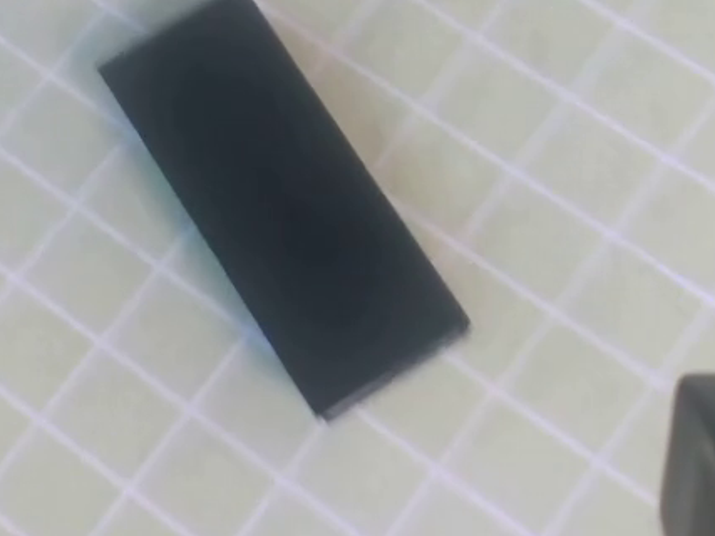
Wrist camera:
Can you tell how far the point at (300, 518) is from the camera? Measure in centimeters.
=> That's 40.4cm.
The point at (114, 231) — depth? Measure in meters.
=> 0.435m, roughly.
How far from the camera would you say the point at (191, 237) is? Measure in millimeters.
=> 432mm or so.
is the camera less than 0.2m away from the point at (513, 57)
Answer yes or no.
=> no
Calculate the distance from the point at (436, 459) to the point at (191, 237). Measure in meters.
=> roughly 0.138m
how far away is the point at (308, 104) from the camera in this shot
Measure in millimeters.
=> I'd estimate 393mm.
